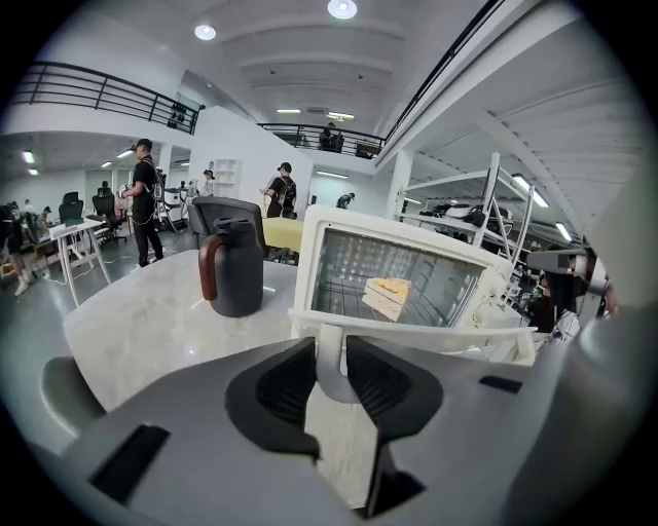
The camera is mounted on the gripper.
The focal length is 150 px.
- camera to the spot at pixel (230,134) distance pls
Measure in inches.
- 110.8 inches
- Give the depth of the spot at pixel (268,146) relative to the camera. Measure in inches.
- 119.2 inches
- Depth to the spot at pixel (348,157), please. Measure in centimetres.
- 422.3 centimetres
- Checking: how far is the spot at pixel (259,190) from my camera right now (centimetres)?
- 336.0 centimetres
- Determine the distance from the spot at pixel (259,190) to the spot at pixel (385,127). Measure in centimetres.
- 503.9 centimetres
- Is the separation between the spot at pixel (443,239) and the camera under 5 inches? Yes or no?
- no
